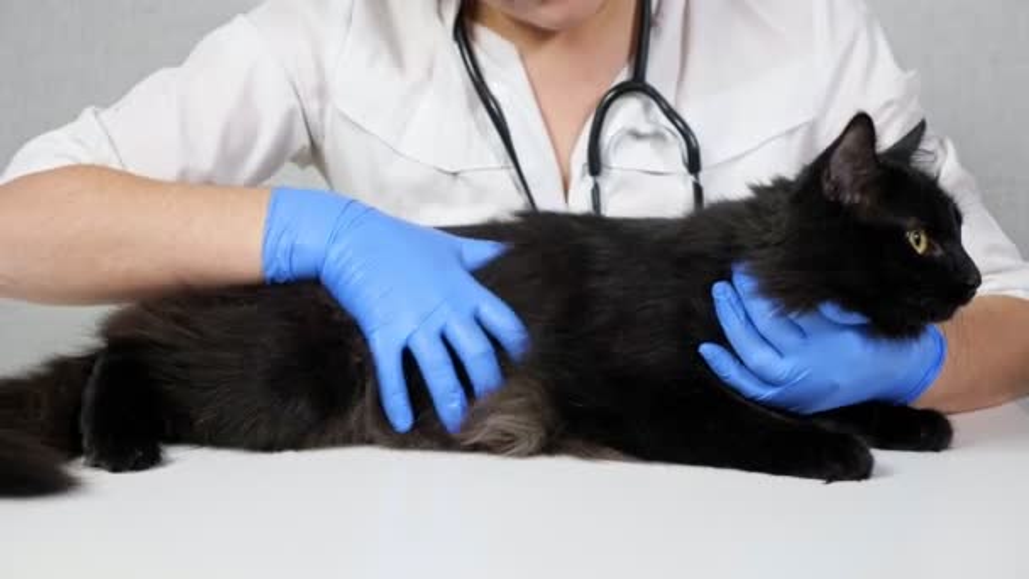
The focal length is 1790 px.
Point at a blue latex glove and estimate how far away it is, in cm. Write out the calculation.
Pixel: (398, 293)
Opposite edges: (273, 192), (500, 378)
Apparent span = sqrt((500 - 273)**2 + (378 - 192)**2) = 293 px
Physical span ~ 19.5 cm
Depth = focal length * physical span / apparent span = 1790 * 19.5 / 293 = 119.1 cm
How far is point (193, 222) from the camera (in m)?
1.212
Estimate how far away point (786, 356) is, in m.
1.153
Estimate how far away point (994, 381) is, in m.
1.279
